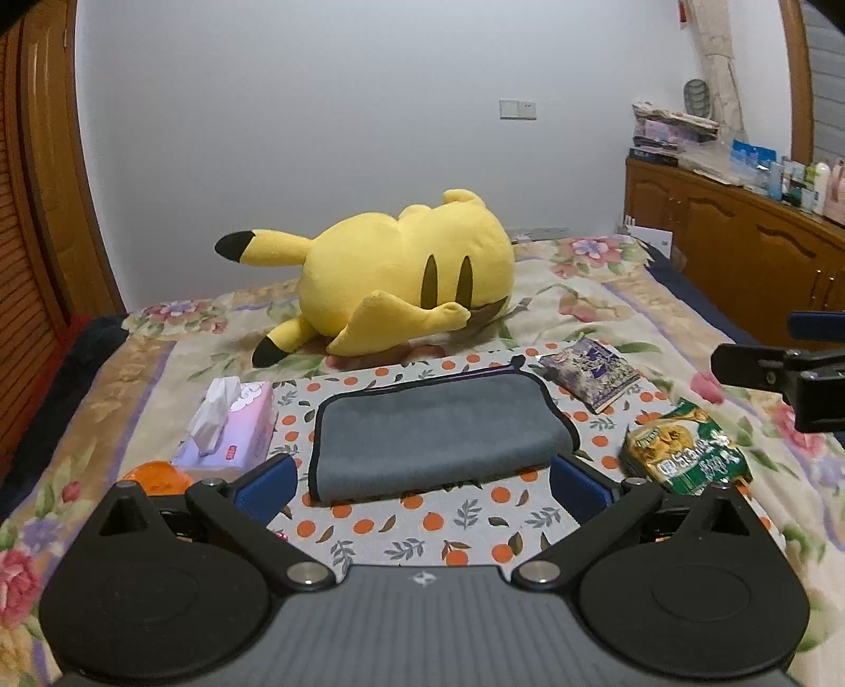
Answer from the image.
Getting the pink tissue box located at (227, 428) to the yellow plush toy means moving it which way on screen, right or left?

right

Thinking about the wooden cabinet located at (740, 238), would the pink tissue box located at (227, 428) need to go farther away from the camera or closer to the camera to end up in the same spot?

farther

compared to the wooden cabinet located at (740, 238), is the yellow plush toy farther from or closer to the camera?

closer

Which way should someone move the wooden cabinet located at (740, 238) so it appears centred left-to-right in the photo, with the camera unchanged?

left

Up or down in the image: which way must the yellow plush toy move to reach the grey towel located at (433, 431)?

down

